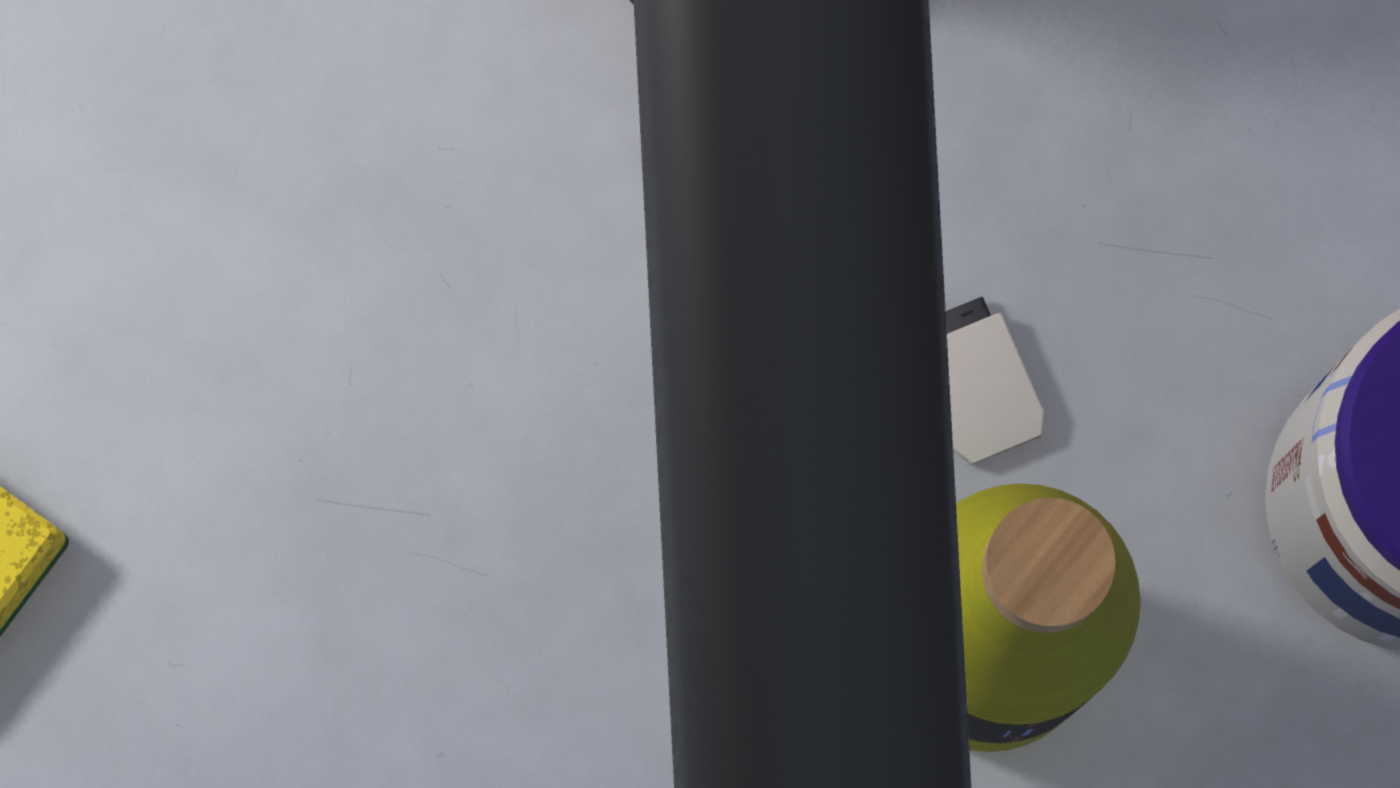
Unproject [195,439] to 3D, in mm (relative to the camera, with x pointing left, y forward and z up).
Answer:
(145, 1230, -13)

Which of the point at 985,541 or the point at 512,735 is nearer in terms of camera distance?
the point at 985,541

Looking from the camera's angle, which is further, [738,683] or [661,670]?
[661,670]

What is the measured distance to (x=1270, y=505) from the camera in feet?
3.970

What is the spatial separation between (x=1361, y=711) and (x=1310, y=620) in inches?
1.16

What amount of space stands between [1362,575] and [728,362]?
0.544 meters

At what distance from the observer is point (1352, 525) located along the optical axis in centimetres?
110.8

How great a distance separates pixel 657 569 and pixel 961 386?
0.102m

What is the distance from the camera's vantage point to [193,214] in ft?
4.066

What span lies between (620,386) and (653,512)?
0.124ft

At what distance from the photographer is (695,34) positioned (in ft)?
2.007

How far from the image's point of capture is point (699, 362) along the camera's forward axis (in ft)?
2.008

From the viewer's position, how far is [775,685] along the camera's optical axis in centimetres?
60.5

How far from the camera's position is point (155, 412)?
4.039ft

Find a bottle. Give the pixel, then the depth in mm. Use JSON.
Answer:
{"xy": [1039, 610], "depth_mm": 990}

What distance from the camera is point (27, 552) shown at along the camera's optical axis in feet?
3.939

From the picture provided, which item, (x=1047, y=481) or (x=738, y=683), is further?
(x=1047, y=481)

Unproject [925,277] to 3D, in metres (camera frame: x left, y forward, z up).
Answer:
(-0.033, 0.617, 0.017)
